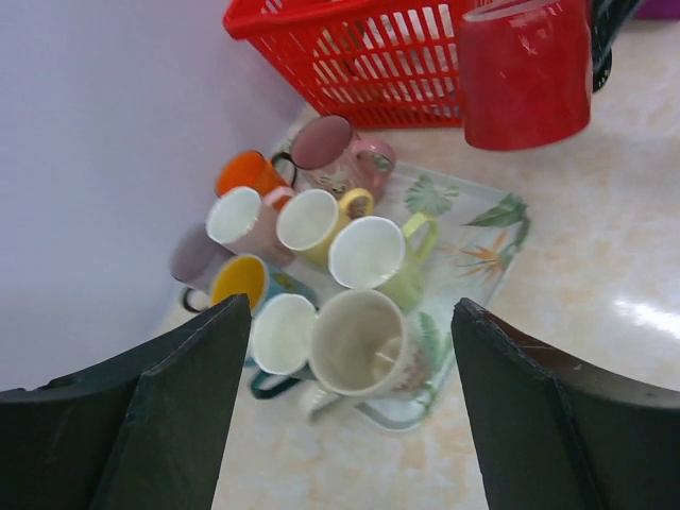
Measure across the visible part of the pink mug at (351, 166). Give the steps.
True size ≈ 12.9 cm
Opposite edges: (297, 133), (382, 185)
Size in the image = sqrt((382 - 297)^2 + (185 - 133)^2) = 100 px
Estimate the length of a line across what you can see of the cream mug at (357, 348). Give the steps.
True size ≈ 9.5 cm
Opposite edges: (343, 291), (369, 397)
Size in the image = sqrt((369 - 343)^2 + (397 - 291)^2) = 109 px
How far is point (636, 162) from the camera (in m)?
0.456
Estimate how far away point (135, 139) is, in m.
0.567
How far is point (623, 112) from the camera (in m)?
0.488
